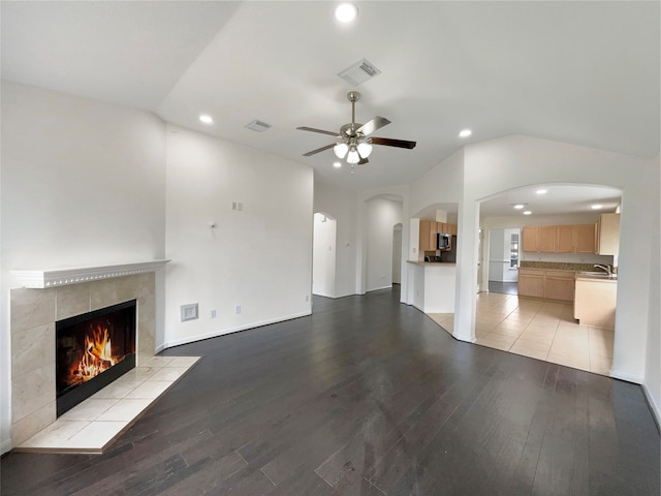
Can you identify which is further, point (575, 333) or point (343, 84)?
point (575, 333)

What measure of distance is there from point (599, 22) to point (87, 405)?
182 inches

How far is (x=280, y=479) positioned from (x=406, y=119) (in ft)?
11.8

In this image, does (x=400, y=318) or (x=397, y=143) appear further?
(x=400, y=318)

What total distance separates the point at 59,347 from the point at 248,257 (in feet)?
7.87

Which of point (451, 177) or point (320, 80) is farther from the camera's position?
point (451, 177)

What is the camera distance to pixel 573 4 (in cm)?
135

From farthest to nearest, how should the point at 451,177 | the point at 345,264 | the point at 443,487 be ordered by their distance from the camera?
1. the point at 345,264
2. the point at 451,177
3. the point at 443,487

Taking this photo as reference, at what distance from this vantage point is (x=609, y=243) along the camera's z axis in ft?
17.3

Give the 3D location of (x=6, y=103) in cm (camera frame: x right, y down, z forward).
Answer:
(-256, -114, 196)

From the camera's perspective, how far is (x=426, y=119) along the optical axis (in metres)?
3.04

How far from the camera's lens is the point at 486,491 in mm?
1477

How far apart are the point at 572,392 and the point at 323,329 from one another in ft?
10.4

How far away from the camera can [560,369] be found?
9.93 ft

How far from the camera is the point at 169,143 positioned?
3377 millimetres

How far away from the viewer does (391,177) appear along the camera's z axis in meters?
5.78

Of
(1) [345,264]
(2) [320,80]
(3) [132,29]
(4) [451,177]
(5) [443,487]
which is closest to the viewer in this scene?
(5) [443,487]

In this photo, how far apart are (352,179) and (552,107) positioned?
155 inches

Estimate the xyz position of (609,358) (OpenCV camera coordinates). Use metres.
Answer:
(3.74, 1.47, 3.32)

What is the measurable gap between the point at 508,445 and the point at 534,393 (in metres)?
1.01

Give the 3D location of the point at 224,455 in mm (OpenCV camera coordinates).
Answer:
(-736, 1440, 1724)

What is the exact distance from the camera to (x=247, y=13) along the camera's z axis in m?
1.69

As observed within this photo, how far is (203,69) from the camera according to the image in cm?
226
